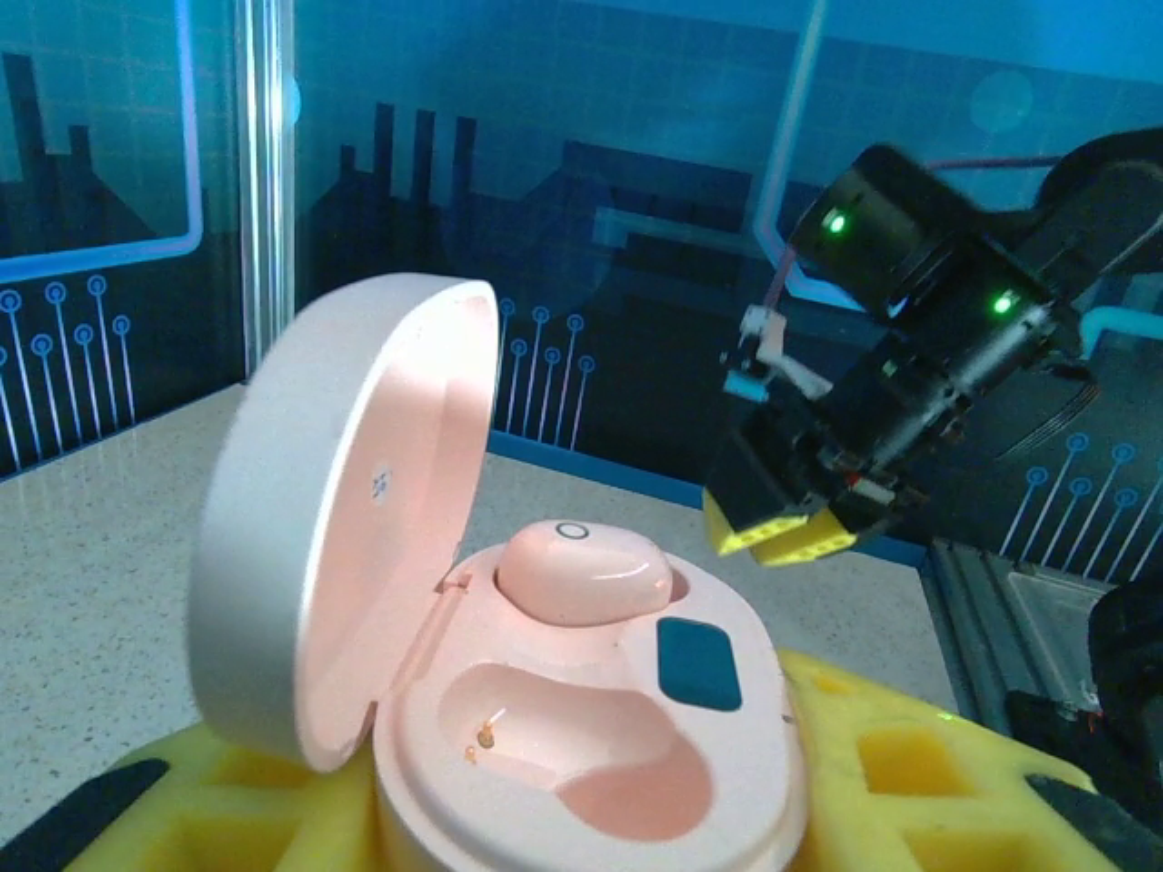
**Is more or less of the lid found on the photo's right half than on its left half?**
less

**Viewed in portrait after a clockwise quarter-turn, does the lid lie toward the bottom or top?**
top

